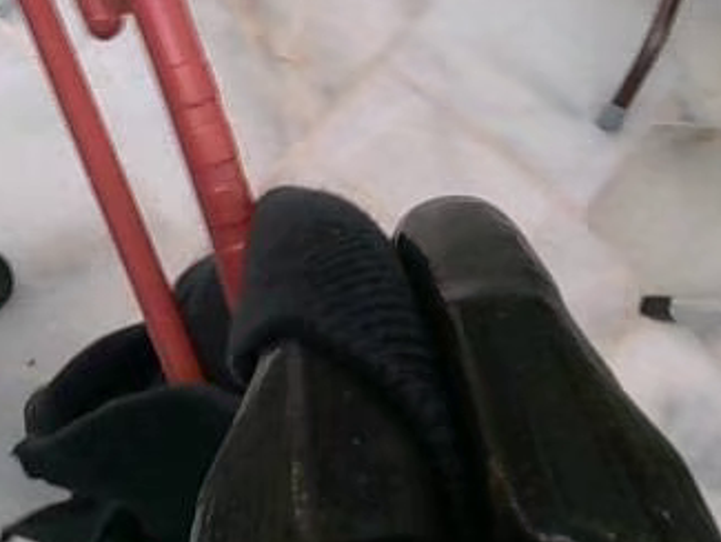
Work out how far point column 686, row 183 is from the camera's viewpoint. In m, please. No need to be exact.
Close to 1.02 m.
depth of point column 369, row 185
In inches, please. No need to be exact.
36 in, roughly.
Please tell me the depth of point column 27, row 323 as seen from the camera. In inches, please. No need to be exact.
It's about 31 in away.
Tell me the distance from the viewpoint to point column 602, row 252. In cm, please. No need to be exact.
Somewhere near 97 cm.
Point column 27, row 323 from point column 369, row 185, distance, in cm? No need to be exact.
The distance is about 36 cm.
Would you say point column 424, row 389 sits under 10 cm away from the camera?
yes
